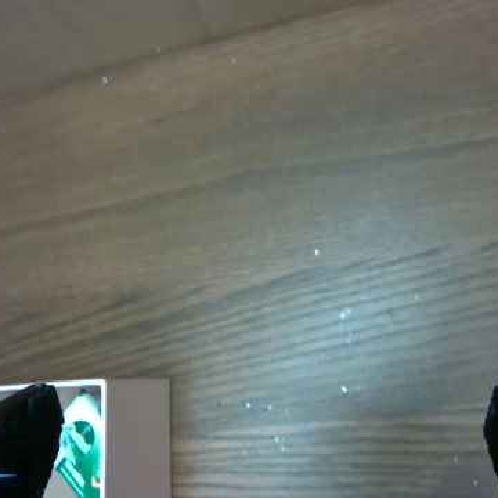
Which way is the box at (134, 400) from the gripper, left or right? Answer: left
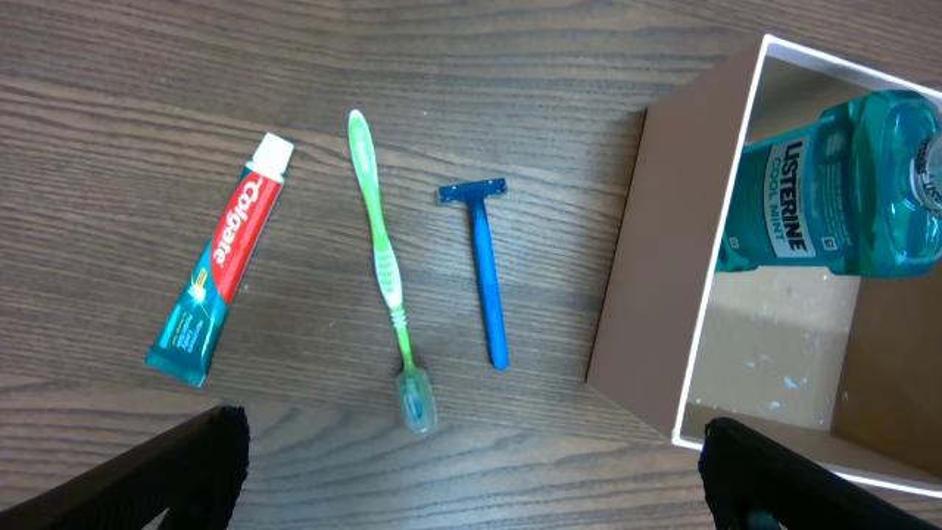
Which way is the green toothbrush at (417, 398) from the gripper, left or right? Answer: left
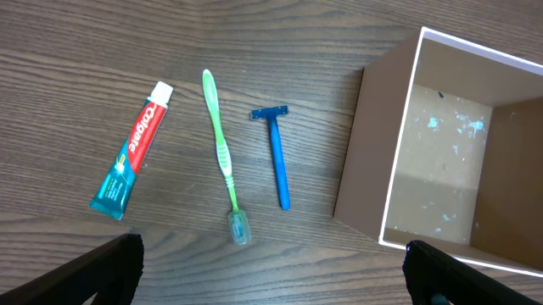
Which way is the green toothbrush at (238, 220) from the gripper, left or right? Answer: left
